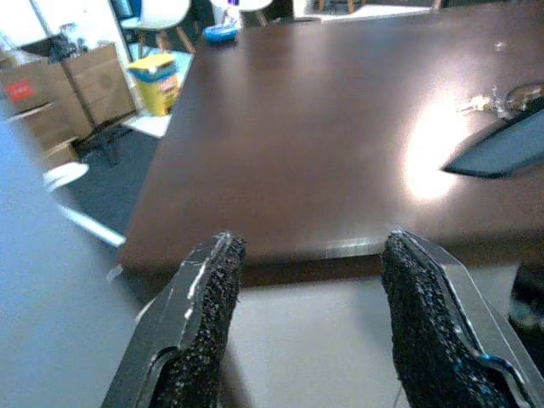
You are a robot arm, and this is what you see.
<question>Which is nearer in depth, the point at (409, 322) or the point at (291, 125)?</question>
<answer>point at (409, 322)</answer>
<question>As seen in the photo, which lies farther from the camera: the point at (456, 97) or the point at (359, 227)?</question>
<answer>point at (456, 97)</answer>
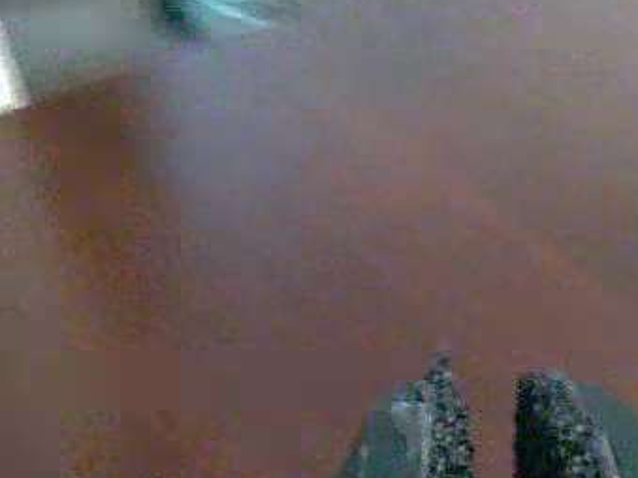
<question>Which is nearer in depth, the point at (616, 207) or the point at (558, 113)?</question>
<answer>point at (616, 207)</answer>
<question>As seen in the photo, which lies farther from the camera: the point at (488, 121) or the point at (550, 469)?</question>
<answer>point at (488, 121)</answer>
